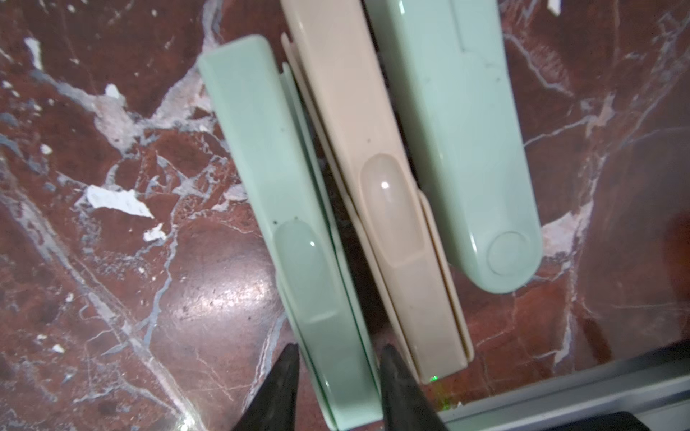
| more distant of point (265, 329) / point (201, 26) | point (265, 329) |
| point (552, 200) depth (from camera) (centimeters) | 12 |
| point (526, 127) z-depth (centimeters) | 11 |
| point (180, 249) depth (from camera) (centimeters) | 11 |
